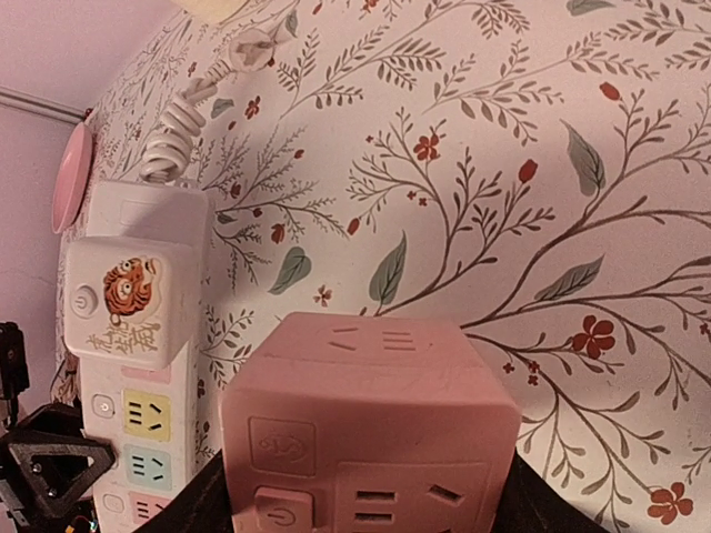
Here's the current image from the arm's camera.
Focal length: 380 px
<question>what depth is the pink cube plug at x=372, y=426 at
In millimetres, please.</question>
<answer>About 66 millimetres.</answer>
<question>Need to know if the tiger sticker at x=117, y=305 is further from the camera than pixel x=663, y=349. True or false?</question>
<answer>True.</answer>
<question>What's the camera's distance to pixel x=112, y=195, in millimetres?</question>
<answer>About 185 millimetres.</answer>
